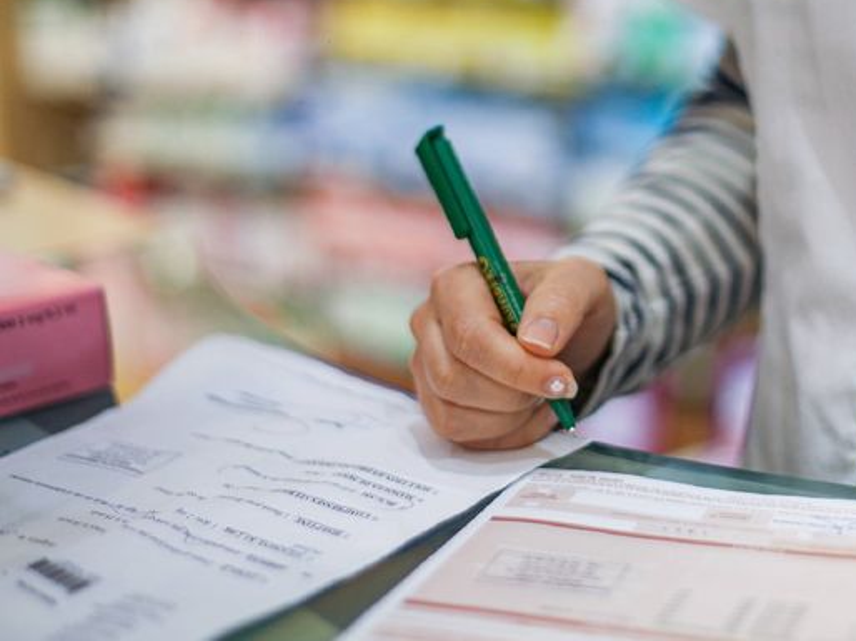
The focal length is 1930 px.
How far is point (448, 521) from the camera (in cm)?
75.1
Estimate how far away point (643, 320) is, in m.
0.930
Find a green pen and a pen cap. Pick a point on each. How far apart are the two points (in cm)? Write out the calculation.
Green pen: at (477, 235), depth: about 83.8 cm
Pen cap: at (445, 178), depth: about 83.0 cm
Gap across the image: about 2.8 cm
Depth gap = 83.8 - 83.0 = 0.8 cm
Straight-line distance = sqrt(gap across the image^2 + depth gap^2) = sqrt(2.8^2 + 0.8^2) = 2.9 cm
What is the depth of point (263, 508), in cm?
75.6
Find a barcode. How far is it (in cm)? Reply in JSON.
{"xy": [62, 575], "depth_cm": 70.6}
